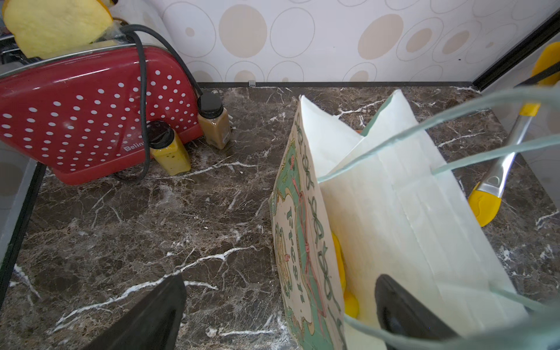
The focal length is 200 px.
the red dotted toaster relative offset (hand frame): Left by 256 millimetres, up by 56 millimetres and forward by 193 millimetres.
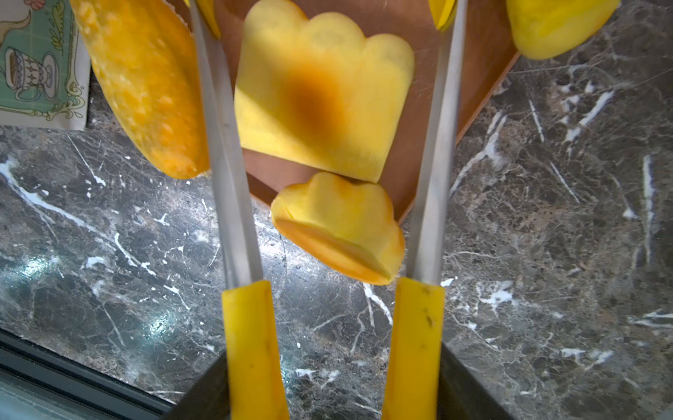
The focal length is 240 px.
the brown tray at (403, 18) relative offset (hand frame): Right by 44 millimetres, up by 124 millimetres and forward by 132 millimetres.
